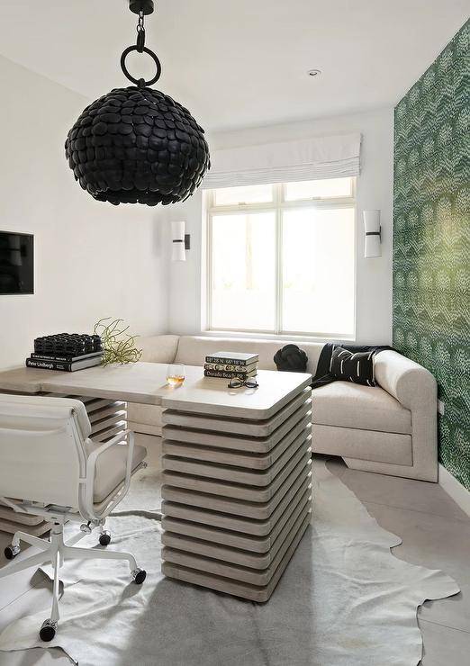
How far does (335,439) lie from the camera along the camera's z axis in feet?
11.2

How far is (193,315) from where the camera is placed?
5.12 metres

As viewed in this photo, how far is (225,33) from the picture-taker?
282cm

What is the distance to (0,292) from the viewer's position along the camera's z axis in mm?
3105

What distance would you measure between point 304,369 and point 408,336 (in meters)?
0.92

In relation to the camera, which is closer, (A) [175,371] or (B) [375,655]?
(B) [375,655]

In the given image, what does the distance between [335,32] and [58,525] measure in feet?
9.94

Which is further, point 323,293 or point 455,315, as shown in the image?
point 323,293

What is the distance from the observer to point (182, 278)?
203 inches

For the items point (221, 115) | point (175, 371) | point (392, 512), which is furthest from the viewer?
point (221, 115)

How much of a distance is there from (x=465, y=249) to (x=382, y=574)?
1.80 m

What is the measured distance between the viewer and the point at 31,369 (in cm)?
264

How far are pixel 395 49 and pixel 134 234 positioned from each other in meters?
2.68

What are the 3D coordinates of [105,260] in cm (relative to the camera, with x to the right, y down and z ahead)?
(-114, -64, 417)

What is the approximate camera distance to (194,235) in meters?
5.07

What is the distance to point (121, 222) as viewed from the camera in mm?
4371

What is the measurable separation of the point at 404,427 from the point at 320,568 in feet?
4.56

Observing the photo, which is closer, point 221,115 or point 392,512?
point 392,512

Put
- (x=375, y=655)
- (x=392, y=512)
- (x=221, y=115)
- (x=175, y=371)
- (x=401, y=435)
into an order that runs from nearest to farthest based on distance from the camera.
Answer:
(x=375, y=655), (x=175, y=371), (x=392, y=512), (x=401, y=435), (x=221, y=115)

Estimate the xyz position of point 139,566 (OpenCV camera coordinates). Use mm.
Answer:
(-432, 1053, 2129)

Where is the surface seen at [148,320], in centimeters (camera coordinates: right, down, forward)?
(-89, -12, 486)

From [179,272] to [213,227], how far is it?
0.61 metres

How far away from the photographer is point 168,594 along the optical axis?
1922 mm
